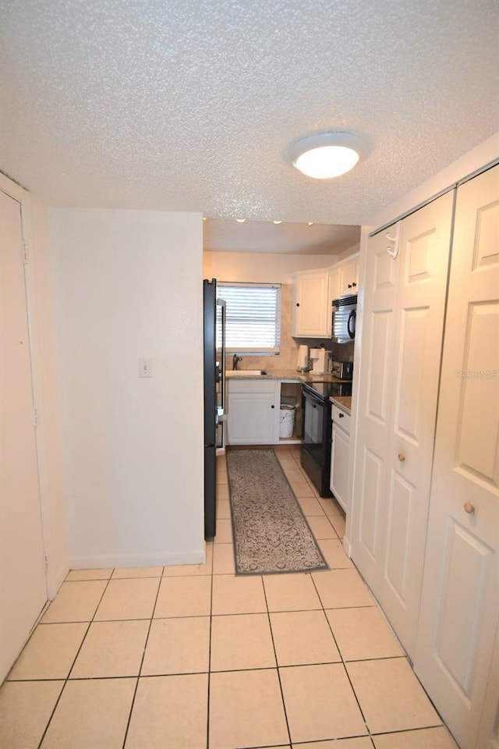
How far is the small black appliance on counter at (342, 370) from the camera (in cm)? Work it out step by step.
Edges: (331, 371), (353, 371)
True size ≈ 23.6 cm
Apparent size = 353 − 331 = 22 px
Focal length ≈ 320 px
Depth = focal length × true size ÷ apparent size = 320 × 23.6 ÷ 22 = 343.3 cm
